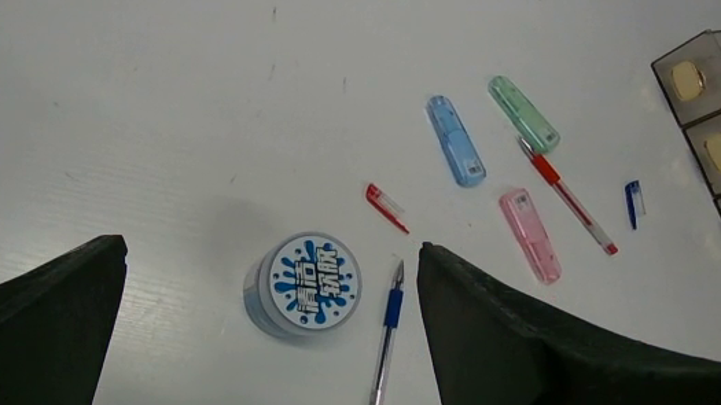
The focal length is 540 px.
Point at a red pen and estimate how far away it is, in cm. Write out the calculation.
Position in the image: (539, 159)
Endpoints: (520, 137), (613, 254)
Size in the image = sqrt((613 - 520)^2 + (254 - 137)^2) = 149 px
Physical size ≈ 13.6 cm
Depth = focal length * physical size / size in the image = 540 * 13.6 / 149 = 49.3 cm
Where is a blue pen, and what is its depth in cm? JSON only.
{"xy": [394, 299], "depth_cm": 41.5}
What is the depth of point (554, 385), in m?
0.071
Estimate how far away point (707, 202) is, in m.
0.545
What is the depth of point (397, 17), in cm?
50.3
